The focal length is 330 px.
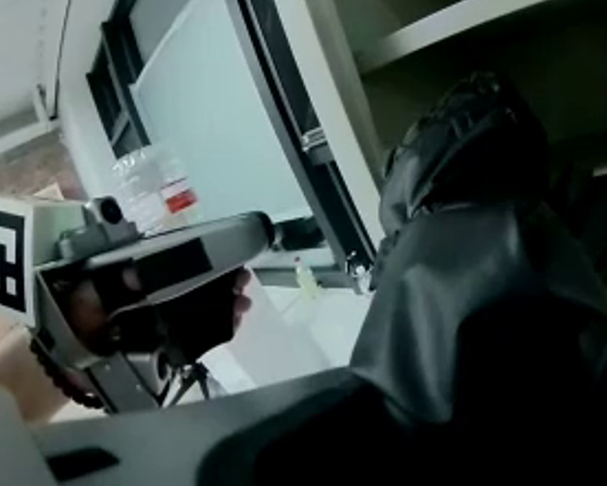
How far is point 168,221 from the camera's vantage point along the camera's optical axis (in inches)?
49.85

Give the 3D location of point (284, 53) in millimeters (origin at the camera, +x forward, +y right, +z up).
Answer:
(1308, -123, 762)

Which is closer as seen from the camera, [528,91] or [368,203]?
[368,203]

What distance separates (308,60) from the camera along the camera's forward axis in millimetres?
235

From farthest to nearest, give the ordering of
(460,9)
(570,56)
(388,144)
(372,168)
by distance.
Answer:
(570,56) > (388,144) > (372,168) > (460,9)

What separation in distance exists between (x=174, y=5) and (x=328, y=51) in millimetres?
2136

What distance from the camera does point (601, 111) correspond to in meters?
0.35

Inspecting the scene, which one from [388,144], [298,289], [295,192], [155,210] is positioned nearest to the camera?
[388,144]

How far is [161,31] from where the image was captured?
2010mm

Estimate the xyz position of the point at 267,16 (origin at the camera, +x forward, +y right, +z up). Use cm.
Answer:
(125.4, -21.4, 89.8)

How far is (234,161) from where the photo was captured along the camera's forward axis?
194.3 centimetres

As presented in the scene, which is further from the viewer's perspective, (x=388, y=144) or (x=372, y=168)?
(x=388, y=144)

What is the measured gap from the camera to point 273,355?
54.33 inches

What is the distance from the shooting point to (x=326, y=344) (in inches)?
61.15

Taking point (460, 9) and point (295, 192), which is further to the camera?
point (295, 192)

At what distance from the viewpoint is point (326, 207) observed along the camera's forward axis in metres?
1.47

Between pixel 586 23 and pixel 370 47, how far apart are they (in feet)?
1.29

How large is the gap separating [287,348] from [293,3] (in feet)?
4.40

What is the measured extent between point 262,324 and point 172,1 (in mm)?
1853

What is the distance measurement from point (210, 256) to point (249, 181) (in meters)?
1.77

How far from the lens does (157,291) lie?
0.643 feet

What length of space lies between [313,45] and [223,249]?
153 millimetres

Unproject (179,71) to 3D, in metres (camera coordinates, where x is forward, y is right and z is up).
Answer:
(2.003, -0.819, 0.992)
